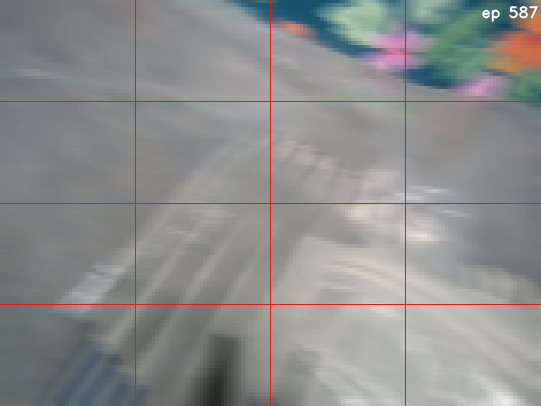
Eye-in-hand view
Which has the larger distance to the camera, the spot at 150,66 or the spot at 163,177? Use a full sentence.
Comparing how far the spot at 150,66 and the spot at 163,177 are from the camera, the farther is the spot at 150,66.
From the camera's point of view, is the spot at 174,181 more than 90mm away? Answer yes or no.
yes
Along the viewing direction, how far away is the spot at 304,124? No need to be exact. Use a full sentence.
The picture puts the spot at 304,124 at a depth of 250mm.
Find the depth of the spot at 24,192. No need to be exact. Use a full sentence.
The spot at 24,192 appears at a camera distance of 150mm.
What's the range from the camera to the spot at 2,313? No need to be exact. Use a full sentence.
From the look of it, the spot at 2,313 is 123mm from the camera.
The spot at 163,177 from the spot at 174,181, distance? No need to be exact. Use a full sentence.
A string stretched from the spot at 163,177 to the spot at 174,181 would measure 9mm.
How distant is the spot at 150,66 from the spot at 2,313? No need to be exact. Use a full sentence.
The straight-line distance between the spot at 2,313 and the spot at 150,66 is 214mm.
